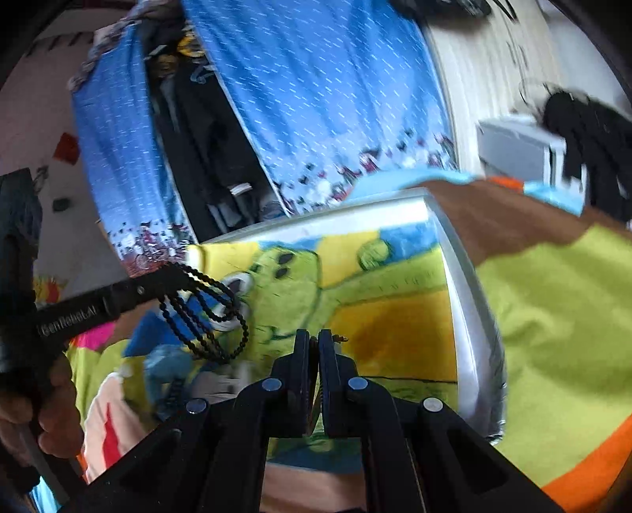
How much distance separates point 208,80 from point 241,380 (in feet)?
3.268

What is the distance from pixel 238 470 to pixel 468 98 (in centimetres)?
96.3

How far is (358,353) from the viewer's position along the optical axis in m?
0.180

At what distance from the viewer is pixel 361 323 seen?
0.648ft

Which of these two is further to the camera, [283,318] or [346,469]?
[283,318]

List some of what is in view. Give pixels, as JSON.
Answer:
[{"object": "black bead necklace", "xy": [209, 309]}, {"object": "cartoon-print blanket", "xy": [553, 315]}]

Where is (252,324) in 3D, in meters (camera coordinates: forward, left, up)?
(0.239, 0.061, -0.051)

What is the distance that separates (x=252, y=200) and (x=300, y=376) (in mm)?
1252

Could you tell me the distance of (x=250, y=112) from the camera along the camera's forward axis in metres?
0.631

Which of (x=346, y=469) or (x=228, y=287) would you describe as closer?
(x=346, y=469)

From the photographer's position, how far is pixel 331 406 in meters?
0.068

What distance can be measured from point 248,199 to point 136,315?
35.48 inches

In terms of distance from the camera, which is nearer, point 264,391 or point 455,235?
point 264,391

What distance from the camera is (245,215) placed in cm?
107.8

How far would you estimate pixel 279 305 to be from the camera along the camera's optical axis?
0.244 meters

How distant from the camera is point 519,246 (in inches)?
7.32

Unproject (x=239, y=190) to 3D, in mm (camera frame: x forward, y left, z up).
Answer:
(944, 305, 354)

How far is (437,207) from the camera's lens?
0.709ft
